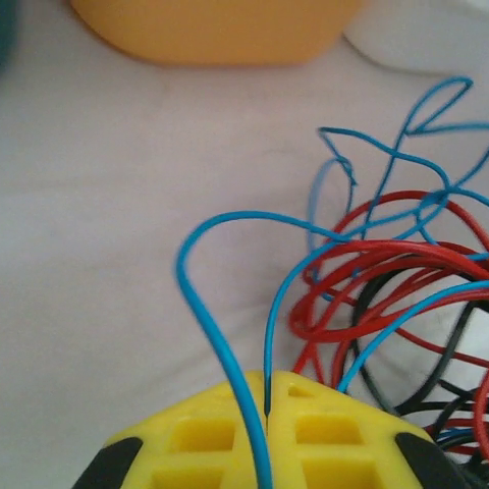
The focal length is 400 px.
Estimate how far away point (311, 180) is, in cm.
20.0
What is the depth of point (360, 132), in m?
0.229
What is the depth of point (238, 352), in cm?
15.2
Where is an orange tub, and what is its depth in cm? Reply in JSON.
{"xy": [161, 31], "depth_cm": 16.0}
